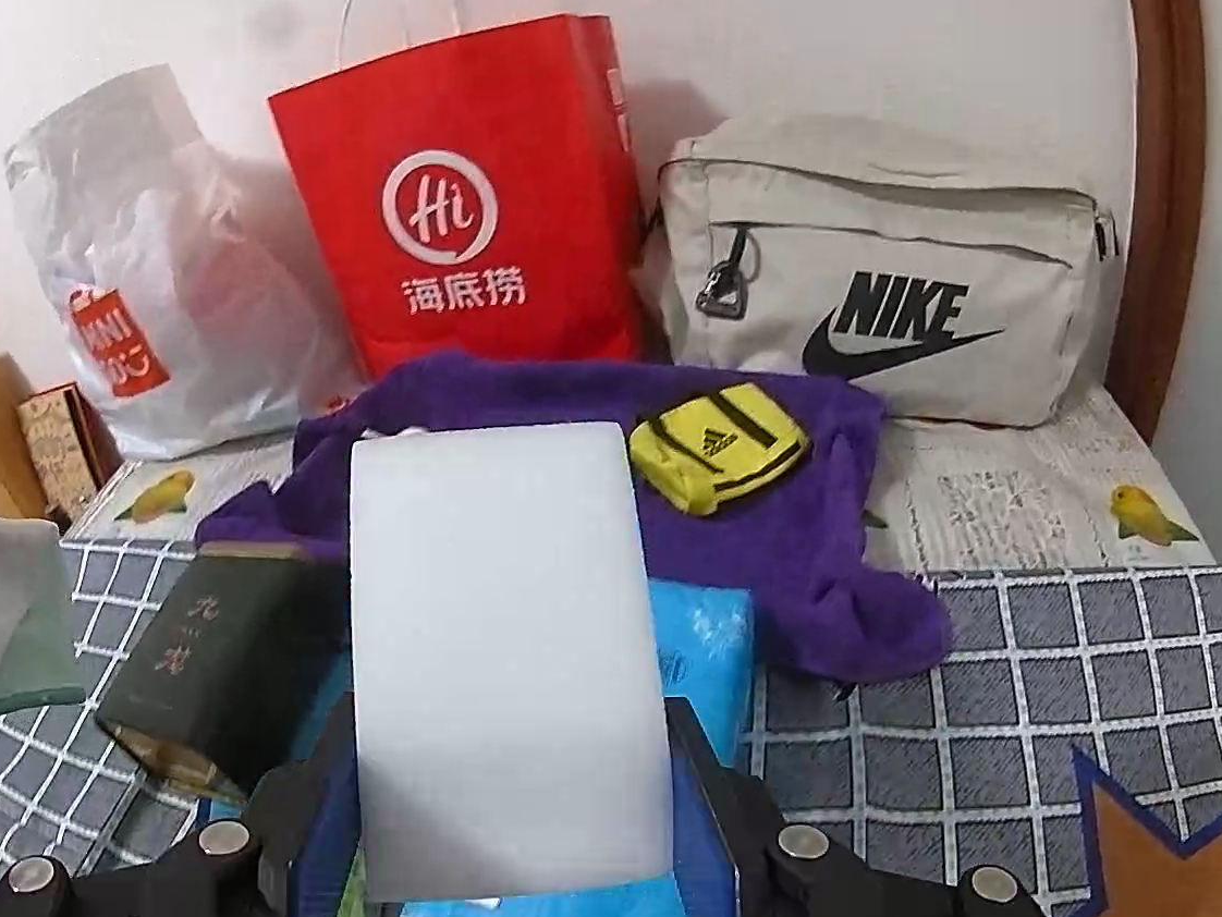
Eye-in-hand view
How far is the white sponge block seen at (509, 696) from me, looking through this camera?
That's 3.8 in.

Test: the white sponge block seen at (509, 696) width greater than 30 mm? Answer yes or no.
yes

